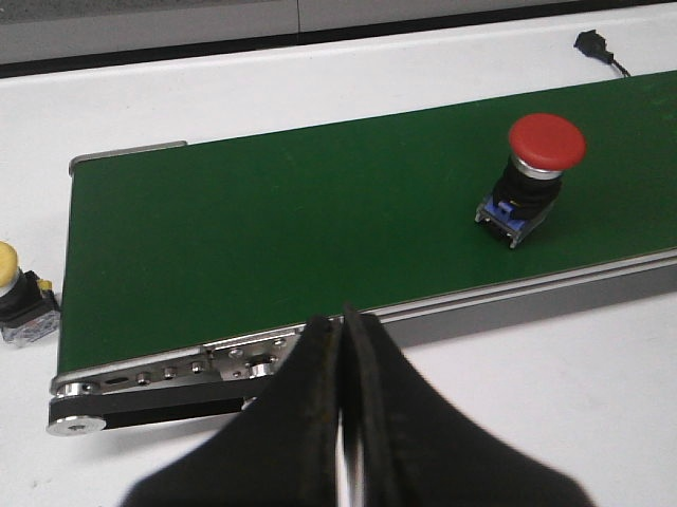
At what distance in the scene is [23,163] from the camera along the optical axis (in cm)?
44.3

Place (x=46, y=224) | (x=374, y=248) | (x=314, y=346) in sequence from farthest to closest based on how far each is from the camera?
1. (x=46, y=224)
2. (x=374, y=248)
3. (x=314, y=346)

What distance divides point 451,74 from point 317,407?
489 millimetres

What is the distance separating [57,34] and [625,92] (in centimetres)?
49.3

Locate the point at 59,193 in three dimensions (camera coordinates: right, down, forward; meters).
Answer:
(-0.228, -0.030, 0.427)

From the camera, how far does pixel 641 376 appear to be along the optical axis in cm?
34.6

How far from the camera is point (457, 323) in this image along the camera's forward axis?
0.337 meters

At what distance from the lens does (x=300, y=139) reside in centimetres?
36.8

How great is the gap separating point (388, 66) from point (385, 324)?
0.990 feet

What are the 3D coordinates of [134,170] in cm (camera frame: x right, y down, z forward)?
(-13.8, -4.0, 35.2)

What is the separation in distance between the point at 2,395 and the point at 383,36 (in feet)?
1.500

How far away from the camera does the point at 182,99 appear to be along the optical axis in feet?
1.603

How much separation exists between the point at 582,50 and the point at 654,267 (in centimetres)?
29.5

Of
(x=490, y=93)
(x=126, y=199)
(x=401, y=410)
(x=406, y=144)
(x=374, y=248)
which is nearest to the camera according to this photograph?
(x=401, y=410)

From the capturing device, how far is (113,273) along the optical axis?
0.309 m

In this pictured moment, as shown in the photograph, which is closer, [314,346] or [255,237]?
[314,346]

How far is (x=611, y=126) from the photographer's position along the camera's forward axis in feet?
1.234

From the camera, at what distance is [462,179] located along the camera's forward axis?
1.145 feet

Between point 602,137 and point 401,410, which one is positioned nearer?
point 401,410

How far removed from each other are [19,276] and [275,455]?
1.053ft

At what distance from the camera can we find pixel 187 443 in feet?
1.053

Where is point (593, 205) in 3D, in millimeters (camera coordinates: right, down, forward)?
(164, -16, 337)

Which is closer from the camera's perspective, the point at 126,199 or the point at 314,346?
the point at 314,346
